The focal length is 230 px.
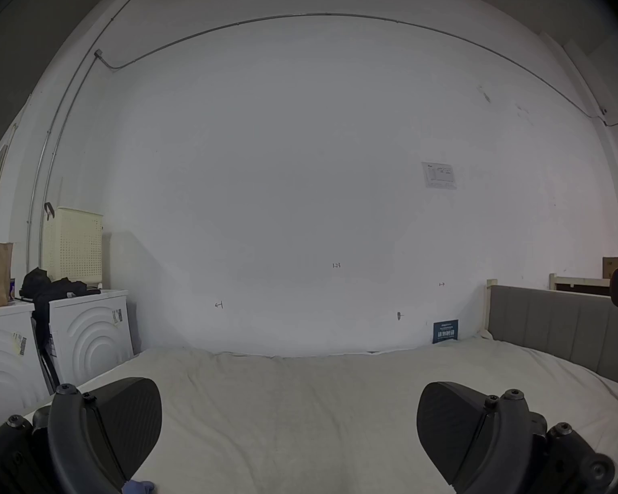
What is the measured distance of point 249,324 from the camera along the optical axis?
3.756ft

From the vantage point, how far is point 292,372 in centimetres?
86.2

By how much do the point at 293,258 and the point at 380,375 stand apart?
699mm

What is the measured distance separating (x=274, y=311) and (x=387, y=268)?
63.7 centimetres

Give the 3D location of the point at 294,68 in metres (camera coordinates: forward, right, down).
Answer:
(1.290, -0.076, -1.249)

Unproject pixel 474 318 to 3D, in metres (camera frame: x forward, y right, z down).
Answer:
(1.128, 1.025, 0.408)

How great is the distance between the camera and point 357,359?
986 millimetres

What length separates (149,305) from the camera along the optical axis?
3.830ft

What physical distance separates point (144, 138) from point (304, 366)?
1824 millimetres

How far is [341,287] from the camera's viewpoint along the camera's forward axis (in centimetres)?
116.1

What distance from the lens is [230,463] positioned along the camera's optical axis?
33.4cm

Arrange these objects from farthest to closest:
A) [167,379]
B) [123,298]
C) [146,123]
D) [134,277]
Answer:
[146,123], [134,277], [123,298], [167,379]

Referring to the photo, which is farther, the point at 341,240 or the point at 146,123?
the point at 146,123

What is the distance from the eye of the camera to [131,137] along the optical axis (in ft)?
4.202

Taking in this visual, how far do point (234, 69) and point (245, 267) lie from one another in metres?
1.435

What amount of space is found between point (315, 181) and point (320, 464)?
1.201 m

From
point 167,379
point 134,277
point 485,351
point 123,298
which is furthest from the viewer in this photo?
point 134,277

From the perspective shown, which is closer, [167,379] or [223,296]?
[167,379]

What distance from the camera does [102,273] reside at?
119.6cm

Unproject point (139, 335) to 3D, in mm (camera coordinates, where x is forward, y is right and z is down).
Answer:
(1147, -1111, 566)

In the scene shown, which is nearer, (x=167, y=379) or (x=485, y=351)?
(x=167, y=379)

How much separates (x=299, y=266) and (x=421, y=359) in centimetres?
76.6

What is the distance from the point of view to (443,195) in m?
1.204
